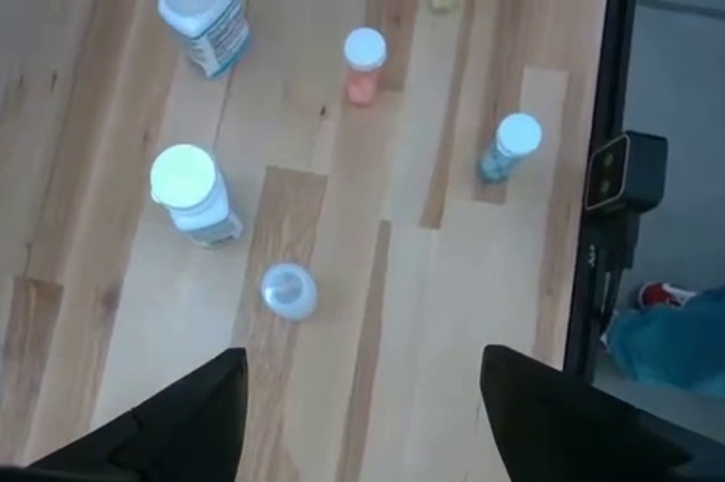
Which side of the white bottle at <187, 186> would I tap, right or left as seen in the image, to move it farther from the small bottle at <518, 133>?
right

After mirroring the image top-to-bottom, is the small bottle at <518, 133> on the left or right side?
right

